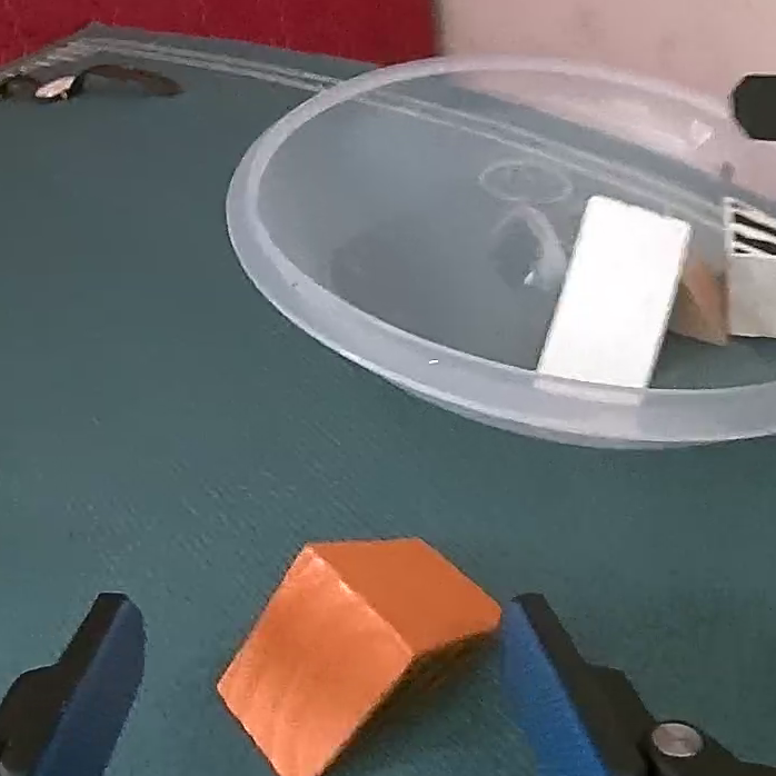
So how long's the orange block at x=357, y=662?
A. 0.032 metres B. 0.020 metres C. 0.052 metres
C
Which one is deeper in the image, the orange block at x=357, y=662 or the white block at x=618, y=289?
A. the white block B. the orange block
A
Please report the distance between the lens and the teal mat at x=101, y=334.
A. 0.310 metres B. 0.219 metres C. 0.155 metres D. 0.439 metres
B
